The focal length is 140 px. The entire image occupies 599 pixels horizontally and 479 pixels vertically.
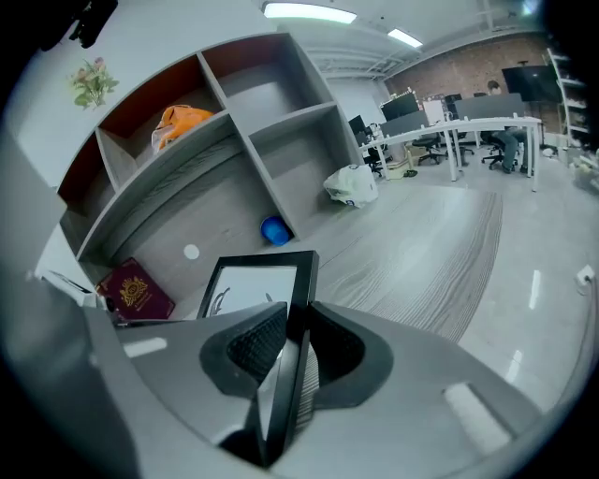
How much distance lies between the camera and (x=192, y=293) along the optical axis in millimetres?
393

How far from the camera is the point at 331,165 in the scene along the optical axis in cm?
46.0

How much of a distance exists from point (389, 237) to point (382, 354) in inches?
8.34

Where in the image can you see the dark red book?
[135, 292]

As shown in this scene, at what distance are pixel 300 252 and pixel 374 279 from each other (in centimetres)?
10.9

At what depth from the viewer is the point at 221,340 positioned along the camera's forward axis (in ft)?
0.164

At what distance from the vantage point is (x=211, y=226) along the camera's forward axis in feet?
1.259

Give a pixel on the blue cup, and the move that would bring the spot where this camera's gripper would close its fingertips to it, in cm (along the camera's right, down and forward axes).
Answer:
(275,230), offset (-5.9, -6.5, 26.9)

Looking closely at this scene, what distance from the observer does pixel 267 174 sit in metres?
0.281

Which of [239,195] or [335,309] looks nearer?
[335,309]

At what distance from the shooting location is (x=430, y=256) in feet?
0.470

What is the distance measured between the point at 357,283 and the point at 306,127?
1.536 feet

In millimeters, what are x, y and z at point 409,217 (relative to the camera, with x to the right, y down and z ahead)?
(204, -33, 226)

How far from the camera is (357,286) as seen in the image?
172 mm

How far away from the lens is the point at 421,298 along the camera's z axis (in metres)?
0.114

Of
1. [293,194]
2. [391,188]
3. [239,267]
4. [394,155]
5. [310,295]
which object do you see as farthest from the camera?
[394,155]

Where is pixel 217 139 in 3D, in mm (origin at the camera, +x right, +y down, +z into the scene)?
(-219, -252, 301)

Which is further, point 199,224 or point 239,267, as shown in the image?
point 199,224

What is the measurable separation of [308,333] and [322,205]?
0.435m
